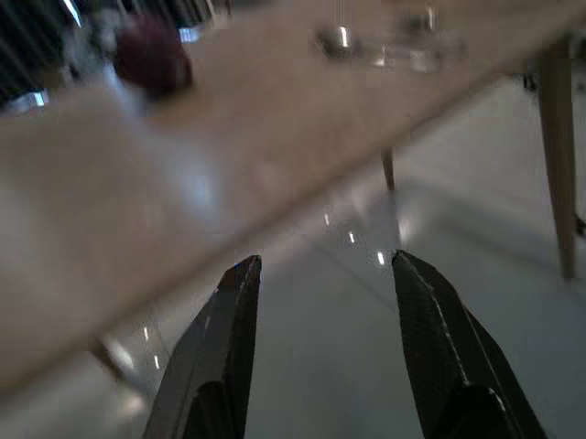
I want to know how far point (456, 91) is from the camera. The estimated depth of point (456, 91) from the camera is 26.8 cm.
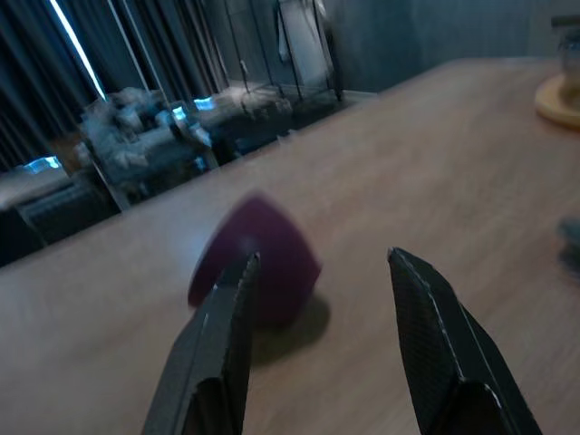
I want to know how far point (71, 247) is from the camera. The estimated depth of point (71, 247) from the camera is 40.7 cm.
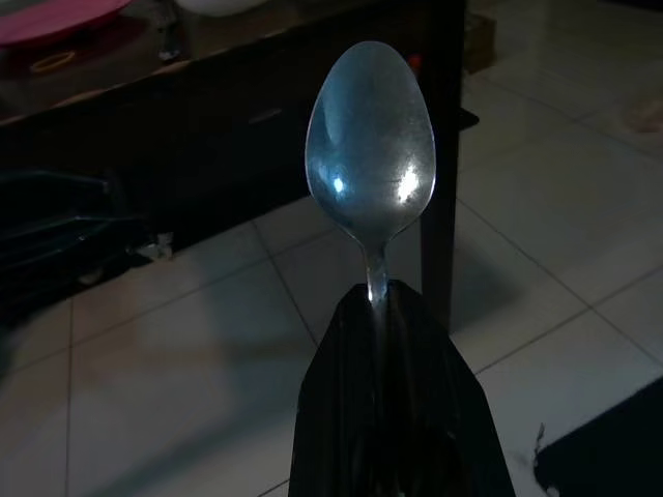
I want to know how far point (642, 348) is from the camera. The estimated depth of point (642, 348) from the camera is 81.5 cm.
